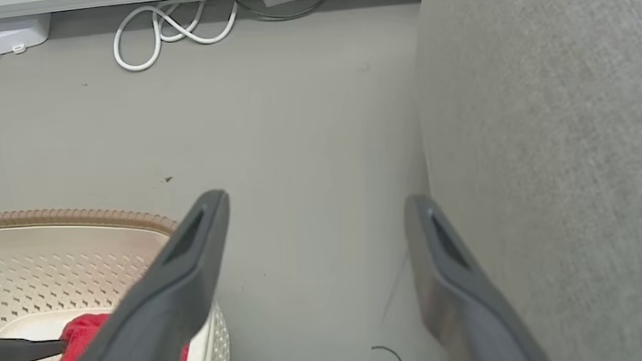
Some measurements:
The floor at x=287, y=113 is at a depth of 58.7cm.
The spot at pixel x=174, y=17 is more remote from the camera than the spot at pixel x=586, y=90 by 57.3cm.
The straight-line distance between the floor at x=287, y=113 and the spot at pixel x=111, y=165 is 23.1cm.
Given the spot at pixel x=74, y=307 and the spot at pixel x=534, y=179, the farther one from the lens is the spot at pixel x=74, y=307.
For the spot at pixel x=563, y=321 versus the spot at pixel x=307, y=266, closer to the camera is the spot at pixel x=563, y=321.
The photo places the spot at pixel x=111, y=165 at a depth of 55.9cm.
